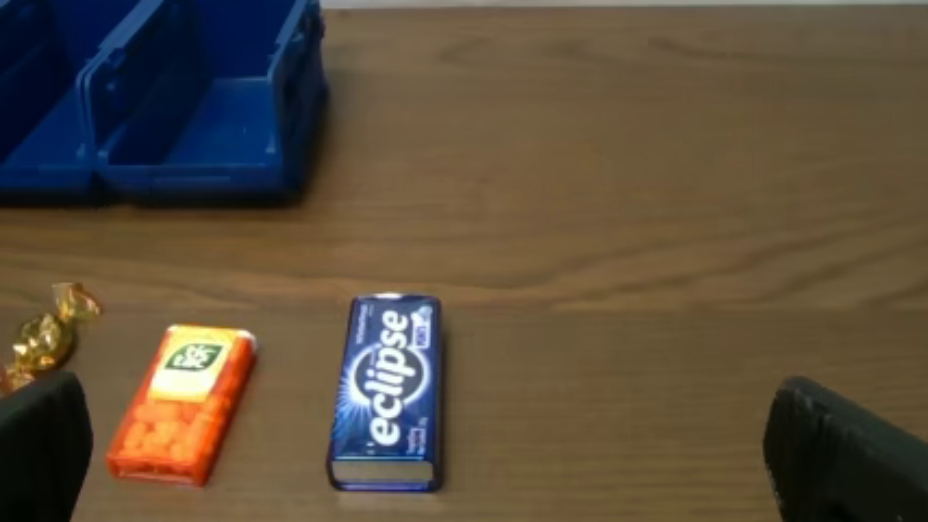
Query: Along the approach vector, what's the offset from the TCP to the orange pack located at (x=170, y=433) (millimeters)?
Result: Roughly 109 millimeters ahead of the tips.
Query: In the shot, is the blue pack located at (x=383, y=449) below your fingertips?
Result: Yes.
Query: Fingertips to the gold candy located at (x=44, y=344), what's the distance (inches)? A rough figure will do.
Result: About 11 inches from the gold candy located at (x=44, y=344).
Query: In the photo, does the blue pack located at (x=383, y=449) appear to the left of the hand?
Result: yes
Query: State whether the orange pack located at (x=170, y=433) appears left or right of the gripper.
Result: Hmm, left.
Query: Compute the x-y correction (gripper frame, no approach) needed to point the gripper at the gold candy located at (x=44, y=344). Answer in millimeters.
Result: To center the gold candy located at (x=44, y=344) on the tool axis, the gripper moves 172 millimeters left and 142 millimeters down.
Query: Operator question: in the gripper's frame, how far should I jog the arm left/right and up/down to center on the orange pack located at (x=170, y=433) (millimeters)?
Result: Aligning the claw with the orange pack located at (x=170, y=433) in gripper coordinates takes 101 millimeters left and 141 millimeters down.
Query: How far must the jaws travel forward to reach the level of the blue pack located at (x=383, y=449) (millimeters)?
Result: Something like 98 millimeters.
